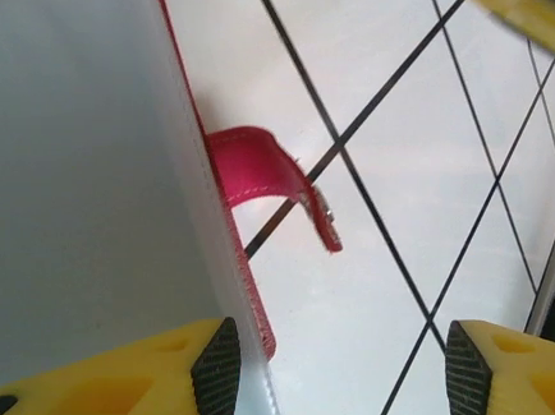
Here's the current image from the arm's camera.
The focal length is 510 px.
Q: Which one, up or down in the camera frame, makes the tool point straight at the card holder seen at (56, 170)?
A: up
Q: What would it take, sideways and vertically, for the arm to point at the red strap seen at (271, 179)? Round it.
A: left by 0.02 meters / up by 0.01 meters
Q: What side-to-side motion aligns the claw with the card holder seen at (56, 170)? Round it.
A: left by 0.06 meters
